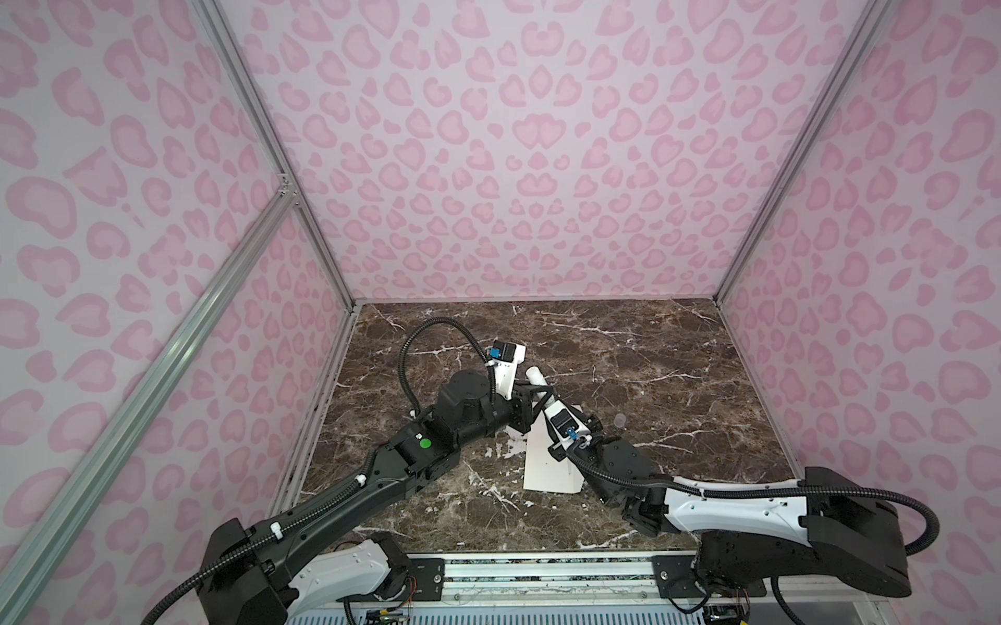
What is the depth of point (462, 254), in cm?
114.2
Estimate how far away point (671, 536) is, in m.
0.798
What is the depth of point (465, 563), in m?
0.774
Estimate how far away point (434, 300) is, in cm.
126.1
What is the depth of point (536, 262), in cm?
116.8
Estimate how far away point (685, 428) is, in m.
0.952
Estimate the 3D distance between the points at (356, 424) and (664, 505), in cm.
73.1
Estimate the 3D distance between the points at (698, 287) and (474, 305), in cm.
72.0
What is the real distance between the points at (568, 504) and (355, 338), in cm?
74.6
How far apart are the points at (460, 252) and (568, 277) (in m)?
0.339
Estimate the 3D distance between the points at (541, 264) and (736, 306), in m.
0.622
